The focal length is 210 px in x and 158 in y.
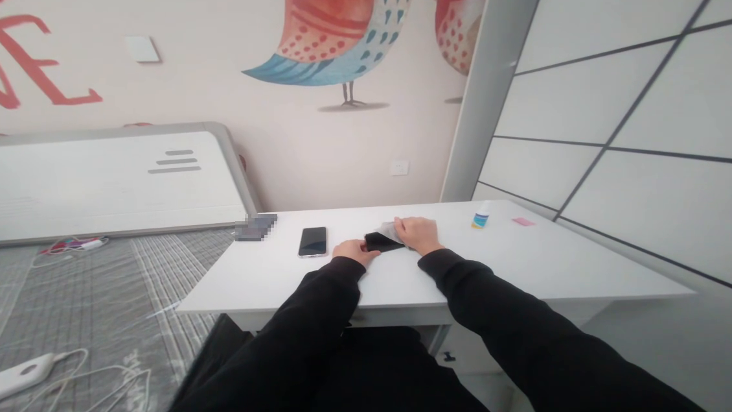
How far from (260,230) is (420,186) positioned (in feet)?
2.879

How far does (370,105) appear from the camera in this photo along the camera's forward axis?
2.897 feet

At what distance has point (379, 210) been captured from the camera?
0.636m

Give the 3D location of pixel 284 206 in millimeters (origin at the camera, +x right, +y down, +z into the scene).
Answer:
(-437, 3, 1053)

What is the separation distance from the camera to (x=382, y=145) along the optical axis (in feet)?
3.273

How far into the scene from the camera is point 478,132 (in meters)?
0.907

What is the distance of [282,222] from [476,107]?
94.1 centimetres

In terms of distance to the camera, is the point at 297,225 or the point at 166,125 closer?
the point at 297,225

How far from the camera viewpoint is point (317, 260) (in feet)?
1.513

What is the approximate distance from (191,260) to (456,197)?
1.246 meters

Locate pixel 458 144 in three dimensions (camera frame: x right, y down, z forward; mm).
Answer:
(414, -370, 1008)

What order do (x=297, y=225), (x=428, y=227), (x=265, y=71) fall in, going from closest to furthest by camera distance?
1. (x=428, y=227)
2. (x=297, y=225)
3. (x=265, y=71)

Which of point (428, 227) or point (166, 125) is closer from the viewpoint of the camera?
point (428, 227)

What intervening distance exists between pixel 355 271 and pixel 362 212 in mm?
293

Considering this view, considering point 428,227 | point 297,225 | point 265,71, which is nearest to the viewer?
point 428,227

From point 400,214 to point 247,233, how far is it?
472mm

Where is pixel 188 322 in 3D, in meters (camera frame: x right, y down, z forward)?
(-0.447, 0.393, 0.461)

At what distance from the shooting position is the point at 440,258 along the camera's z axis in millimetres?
420

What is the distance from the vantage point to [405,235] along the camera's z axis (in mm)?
480

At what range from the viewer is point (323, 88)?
0.802 m

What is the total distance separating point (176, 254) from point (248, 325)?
614 millimetres

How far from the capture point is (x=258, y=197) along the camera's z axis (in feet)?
3.206
